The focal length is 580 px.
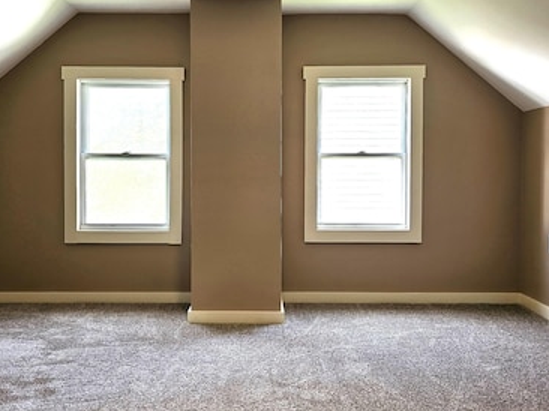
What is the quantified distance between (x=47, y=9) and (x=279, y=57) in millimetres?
1701

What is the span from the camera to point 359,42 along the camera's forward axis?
459 centimetres

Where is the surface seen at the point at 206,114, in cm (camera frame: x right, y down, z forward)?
(-48, -63, 399)

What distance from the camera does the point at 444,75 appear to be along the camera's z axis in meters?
4.62

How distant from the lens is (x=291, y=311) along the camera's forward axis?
4378mm

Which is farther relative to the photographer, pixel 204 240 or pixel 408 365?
pixel 204 240

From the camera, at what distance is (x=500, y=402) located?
2761 millimetres

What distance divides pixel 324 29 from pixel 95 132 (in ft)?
6.59

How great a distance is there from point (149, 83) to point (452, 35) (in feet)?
7.65

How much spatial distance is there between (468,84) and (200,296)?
265 centimetres

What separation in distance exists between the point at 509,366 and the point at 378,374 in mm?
739

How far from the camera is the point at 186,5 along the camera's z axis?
4226mm

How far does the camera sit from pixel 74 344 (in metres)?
3.54

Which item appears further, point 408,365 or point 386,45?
point 386,45

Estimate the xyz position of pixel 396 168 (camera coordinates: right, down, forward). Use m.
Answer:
(0.98, -0.30, 4.71)

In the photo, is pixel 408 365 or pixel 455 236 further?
pixel 455 236

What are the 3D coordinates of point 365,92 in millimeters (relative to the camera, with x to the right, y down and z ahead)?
(723, -911, 4657)

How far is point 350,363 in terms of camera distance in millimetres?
3268

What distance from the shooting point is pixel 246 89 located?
13.1ft

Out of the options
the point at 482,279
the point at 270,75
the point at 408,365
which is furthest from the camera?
the point at 482,279

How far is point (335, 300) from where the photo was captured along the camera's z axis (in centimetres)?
467

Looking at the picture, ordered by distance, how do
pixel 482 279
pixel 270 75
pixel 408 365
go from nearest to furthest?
pixel 408 365 < pixel 270 75 < pixel 482 279

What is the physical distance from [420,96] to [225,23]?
1.67 metres
